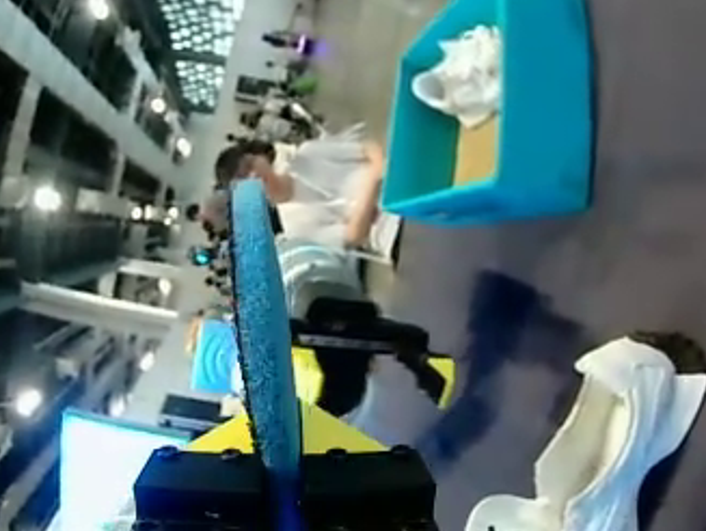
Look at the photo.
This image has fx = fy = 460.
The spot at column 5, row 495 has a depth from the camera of 4.66 m.
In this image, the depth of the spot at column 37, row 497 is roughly 5.30 m.
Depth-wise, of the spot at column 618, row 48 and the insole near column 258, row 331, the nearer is the insole near column 258, row 331.
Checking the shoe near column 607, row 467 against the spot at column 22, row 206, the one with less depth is the shoe near column 607, row 467.
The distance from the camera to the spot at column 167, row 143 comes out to 7.15 m.
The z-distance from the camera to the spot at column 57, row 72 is 5.12 m.
